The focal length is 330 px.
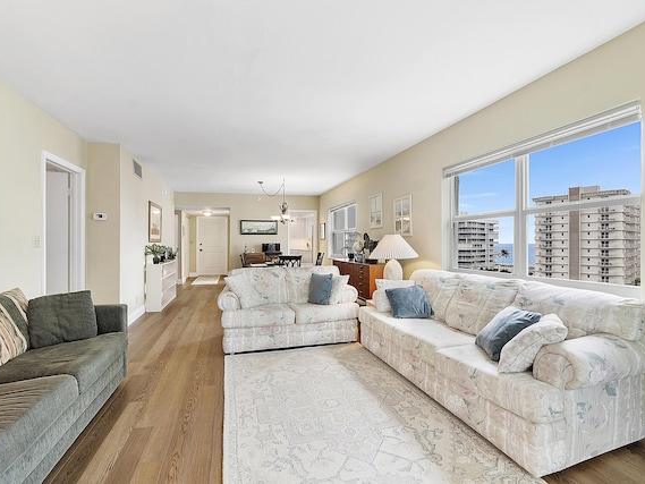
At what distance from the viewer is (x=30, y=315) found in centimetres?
236

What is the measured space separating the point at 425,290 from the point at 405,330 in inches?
31.5

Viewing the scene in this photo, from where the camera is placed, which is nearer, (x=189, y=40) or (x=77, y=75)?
(x=189, y=40)

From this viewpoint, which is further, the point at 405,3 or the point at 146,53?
the point at 146,53

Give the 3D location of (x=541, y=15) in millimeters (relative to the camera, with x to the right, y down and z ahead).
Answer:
(1277, -1327, 1967)

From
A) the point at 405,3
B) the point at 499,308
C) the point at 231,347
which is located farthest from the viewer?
the point at 231,347

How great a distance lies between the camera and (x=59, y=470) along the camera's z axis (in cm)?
171

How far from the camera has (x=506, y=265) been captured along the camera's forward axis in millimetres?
3338

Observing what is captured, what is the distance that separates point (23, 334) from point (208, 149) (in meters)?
3.17

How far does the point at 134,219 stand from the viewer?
507 centimetres

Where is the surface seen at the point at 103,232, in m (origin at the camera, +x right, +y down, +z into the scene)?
(-2.93, -0.12, 4.33)

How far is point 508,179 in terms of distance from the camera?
3.31 m

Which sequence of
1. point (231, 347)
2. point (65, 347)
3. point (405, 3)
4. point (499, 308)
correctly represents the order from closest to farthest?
point (405, 3), point (65, 347), point (499, 308), point (231, 347)

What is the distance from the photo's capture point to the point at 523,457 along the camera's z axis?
1.73 metres

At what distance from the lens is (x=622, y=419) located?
192cm

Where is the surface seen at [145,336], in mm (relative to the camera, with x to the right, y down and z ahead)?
(-2264, 1202, 4159)

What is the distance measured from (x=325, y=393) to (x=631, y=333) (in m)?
1.96

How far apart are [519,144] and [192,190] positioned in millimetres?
7459

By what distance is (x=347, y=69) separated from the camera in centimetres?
255

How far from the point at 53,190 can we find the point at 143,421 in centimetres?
351

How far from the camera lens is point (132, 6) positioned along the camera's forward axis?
5.94 feet

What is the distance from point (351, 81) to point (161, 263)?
4.76 meters

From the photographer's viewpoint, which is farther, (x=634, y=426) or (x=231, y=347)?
(x=231, y=347)
